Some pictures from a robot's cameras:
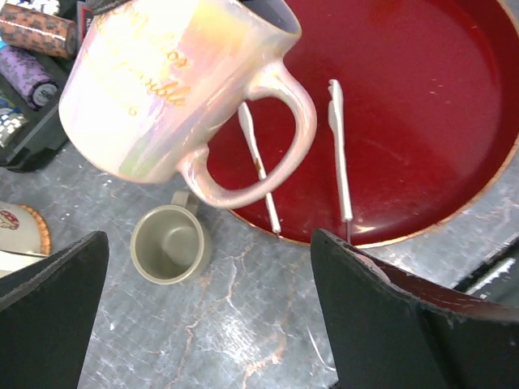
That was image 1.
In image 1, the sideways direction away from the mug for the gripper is right.
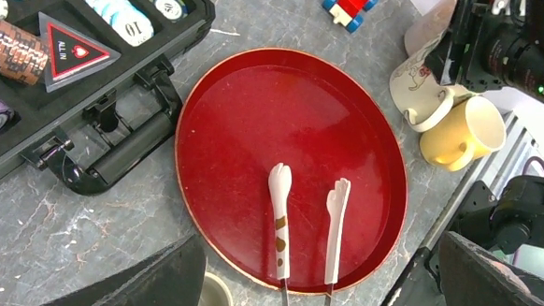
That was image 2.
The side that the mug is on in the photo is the right.
